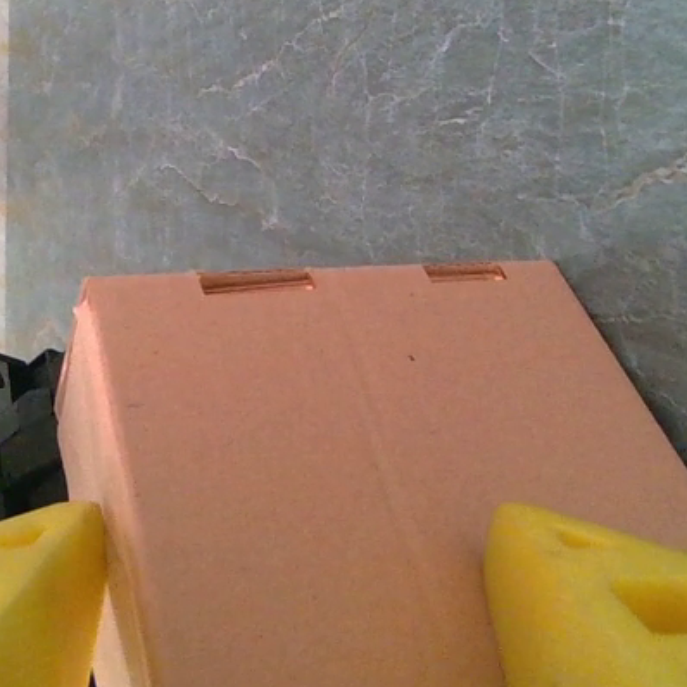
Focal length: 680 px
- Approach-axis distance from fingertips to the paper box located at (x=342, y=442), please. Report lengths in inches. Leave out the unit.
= 0.3
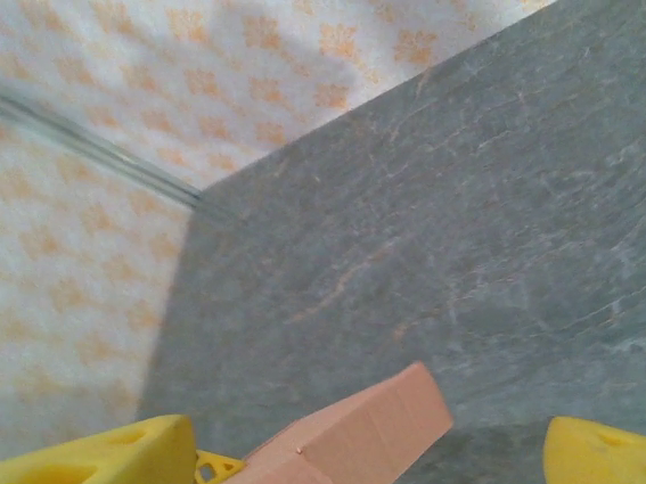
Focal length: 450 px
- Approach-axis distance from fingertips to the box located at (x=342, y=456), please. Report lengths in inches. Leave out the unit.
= 3.3
